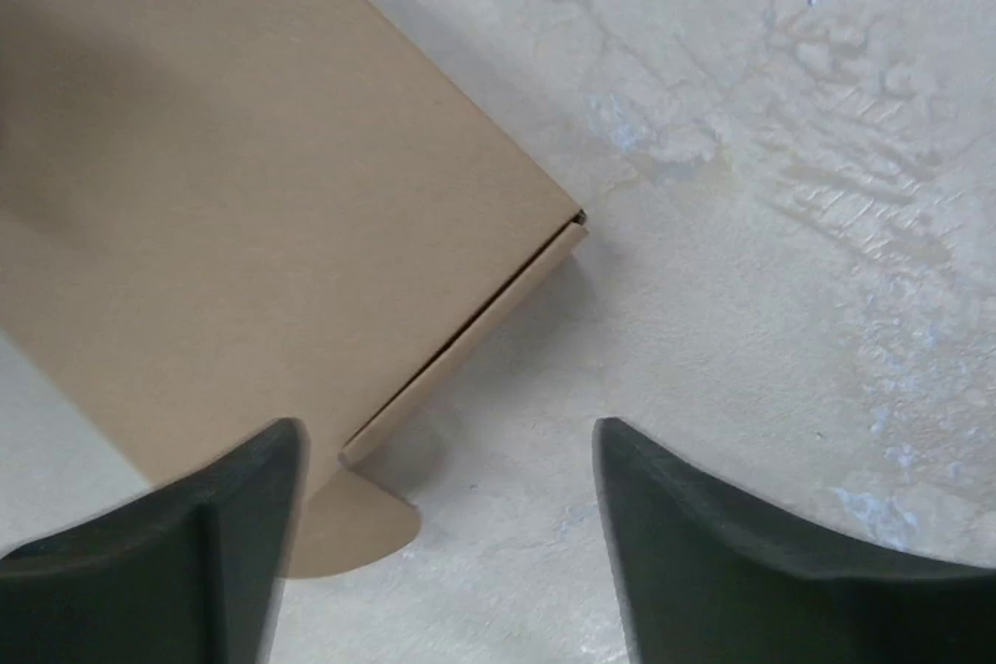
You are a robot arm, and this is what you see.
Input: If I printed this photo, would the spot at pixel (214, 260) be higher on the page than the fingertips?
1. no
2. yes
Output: 2
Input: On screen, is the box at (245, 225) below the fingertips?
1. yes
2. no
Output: 2
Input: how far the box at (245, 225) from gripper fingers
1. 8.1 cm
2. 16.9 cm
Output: 1
